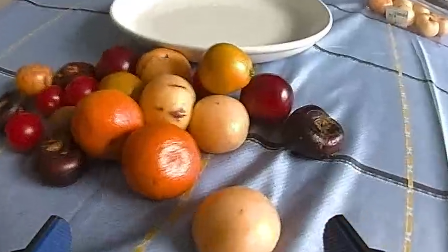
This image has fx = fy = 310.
**Question:** Of the pale orange round citrus located at (160, 159) or the small red tomato located at (24, 127), which would a left-moving sweep hit last?
**Answer:** the small red tomato

**Question:** Putting the small red tomato located at (24, 127) and the pale orange round citrus located at (160, 159) in a lunchbox without changing their sideways order in the image, on which side does the pale orange round citrus located at (160, 159) end up: right or left?
**Answer:** right

